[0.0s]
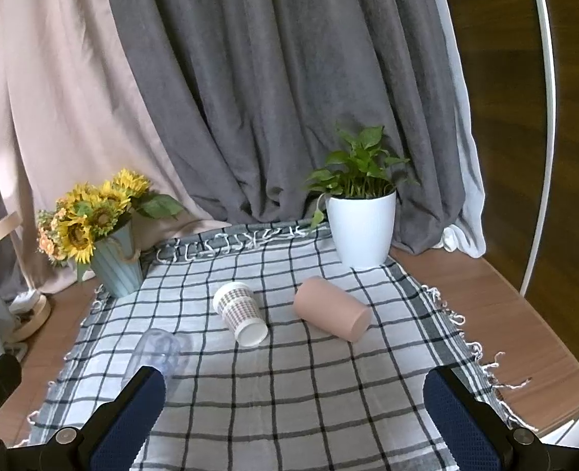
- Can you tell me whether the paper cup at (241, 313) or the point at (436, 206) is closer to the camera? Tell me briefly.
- I'd say the paper cup at (241, 313).
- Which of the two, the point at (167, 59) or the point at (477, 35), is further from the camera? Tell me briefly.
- The point at (167, 59) is further away.
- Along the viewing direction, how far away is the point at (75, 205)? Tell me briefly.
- Somewhere near 52.1 centimetres.
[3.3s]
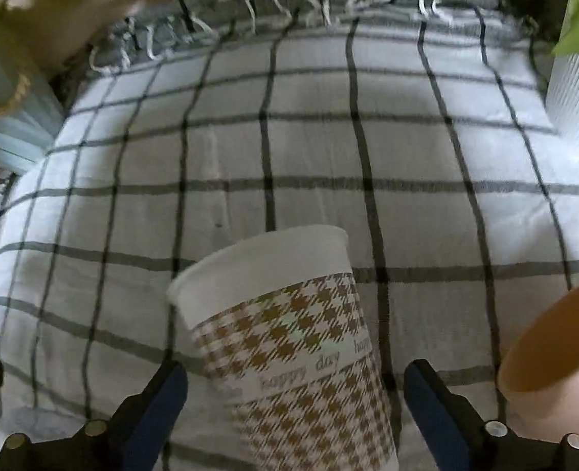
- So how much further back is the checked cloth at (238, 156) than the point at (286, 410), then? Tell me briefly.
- It's 11.4 centimetres deeper.
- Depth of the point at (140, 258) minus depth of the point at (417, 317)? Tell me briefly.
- It's 3.9 centimetres deeper.
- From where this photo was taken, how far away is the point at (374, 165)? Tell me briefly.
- 17.6 centimetres from the camera.
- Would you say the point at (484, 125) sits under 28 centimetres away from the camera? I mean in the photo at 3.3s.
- yep
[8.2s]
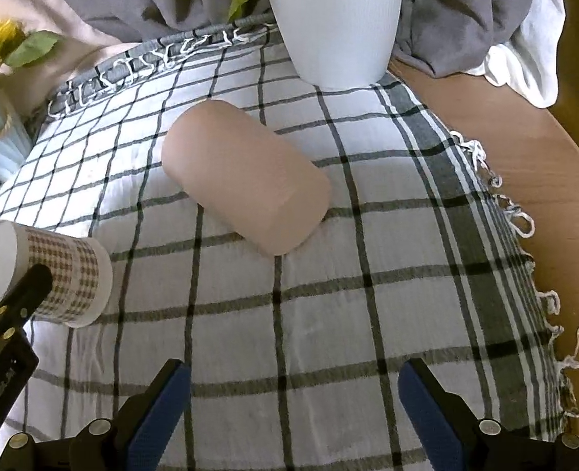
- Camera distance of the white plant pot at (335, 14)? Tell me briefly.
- 23.1 centimetres.
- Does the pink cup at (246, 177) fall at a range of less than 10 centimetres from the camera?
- nope
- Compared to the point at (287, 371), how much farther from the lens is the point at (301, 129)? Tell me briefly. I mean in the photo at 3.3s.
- Roughly 11.4 centimetres.
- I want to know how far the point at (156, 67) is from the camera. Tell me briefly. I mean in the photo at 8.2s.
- 41.5 centimetres.
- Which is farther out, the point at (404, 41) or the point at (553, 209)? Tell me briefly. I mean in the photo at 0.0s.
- The point at (404, 41) is the farther one.
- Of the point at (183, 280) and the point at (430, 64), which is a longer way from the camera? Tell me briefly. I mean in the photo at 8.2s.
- The point at (430, 64), it's more distant.
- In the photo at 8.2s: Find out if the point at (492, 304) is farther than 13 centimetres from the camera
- yep
